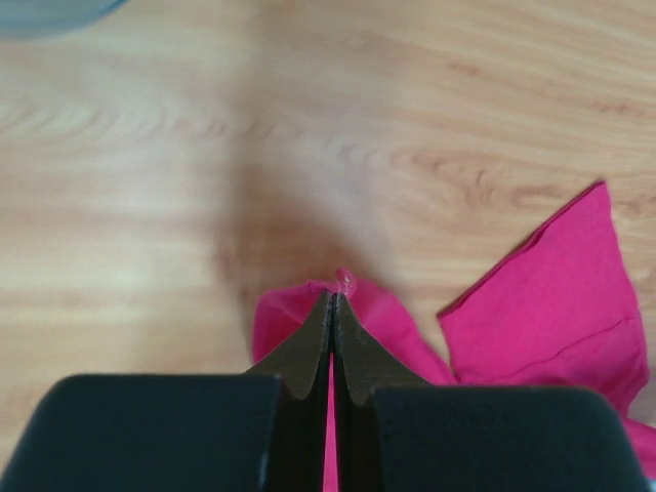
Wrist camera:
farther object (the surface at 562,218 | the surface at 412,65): The surface at 562,218
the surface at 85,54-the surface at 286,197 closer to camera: The surface at 85,54
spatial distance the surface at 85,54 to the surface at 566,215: 374 millimeters
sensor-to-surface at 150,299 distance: 282 millimeters
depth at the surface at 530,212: 340 millimeters
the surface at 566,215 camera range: 351 millimeters
